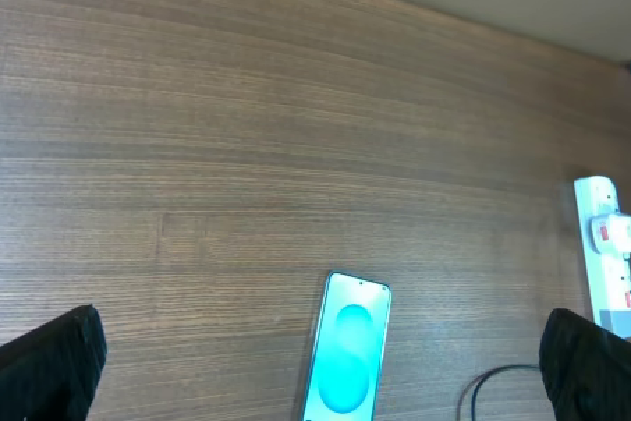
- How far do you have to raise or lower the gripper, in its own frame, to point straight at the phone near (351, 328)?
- Shift 0.244 metres down.
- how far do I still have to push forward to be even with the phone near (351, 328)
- The phone near (351, 328): 0.243 metres.
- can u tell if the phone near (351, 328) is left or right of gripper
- Easy: right.
